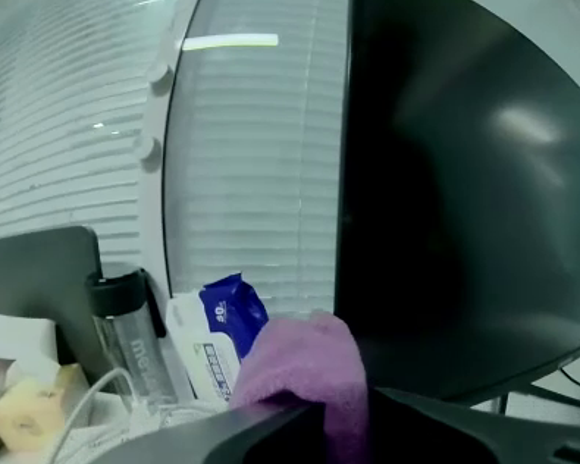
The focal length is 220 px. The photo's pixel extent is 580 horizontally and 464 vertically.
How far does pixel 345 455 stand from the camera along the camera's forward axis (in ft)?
0.20

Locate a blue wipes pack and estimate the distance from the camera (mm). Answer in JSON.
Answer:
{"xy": [225, 317], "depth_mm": 206}

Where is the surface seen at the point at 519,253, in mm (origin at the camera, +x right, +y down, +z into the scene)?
(158, 5, 105)

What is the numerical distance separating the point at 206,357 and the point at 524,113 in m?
0.36

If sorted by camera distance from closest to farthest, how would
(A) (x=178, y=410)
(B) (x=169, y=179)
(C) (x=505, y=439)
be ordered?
(C) (x=505, y=439) → (A) (x=178, y=410) → (B) (x=169, y=179)

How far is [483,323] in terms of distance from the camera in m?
0.11

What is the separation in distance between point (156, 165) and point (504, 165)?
325mm

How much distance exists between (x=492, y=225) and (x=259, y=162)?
0.841ft

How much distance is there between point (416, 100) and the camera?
105mm

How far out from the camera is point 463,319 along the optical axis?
10.6cm

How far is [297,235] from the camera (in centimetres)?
29.4

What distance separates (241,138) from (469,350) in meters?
0.32

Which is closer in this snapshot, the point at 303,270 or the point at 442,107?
the point at 442,107

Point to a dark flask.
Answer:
[125,332]

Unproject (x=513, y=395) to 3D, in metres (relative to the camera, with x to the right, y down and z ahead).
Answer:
(0.333, 0.237, 0.165)

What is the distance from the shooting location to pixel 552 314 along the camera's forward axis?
4.11 inches

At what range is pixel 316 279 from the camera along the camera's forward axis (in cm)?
29.8

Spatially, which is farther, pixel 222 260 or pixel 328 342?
pixel 222 260

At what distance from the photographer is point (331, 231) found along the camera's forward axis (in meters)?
0.30

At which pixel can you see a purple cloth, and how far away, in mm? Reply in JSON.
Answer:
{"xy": [331, 411], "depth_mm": 67}
